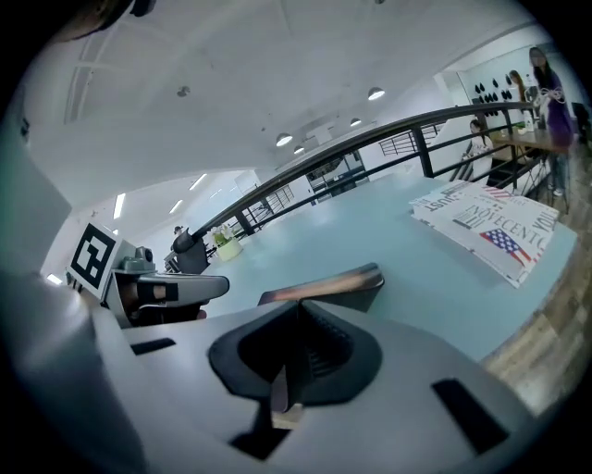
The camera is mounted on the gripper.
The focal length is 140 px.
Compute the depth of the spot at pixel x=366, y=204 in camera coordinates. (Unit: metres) The depth is 0.458 m.
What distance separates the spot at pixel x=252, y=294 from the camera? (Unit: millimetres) It's 298 mm away.
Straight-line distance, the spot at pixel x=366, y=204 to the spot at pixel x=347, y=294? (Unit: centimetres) It's about 36.8 cm.
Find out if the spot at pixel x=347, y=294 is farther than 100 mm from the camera yes
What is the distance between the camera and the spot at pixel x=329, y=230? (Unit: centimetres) Its depth is about 41.0 cm.
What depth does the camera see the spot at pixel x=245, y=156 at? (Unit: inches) 164.9 in.
